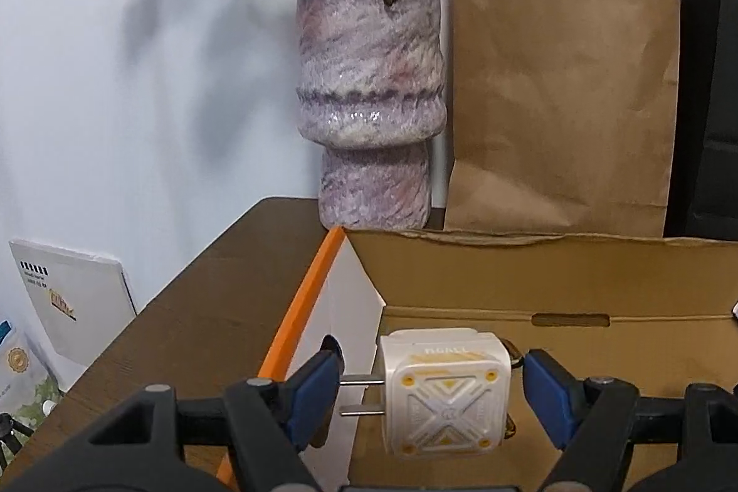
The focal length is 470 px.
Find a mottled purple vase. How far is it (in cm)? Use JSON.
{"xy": [370, 49], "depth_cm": 33.2}
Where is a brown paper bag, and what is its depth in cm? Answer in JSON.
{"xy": [565, 47], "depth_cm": 36.2}
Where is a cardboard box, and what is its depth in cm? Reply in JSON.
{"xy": [663, 316], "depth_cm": 32.3}
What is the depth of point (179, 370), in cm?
27.2
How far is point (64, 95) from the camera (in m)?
0.544
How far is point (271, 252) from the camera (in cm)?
41.3
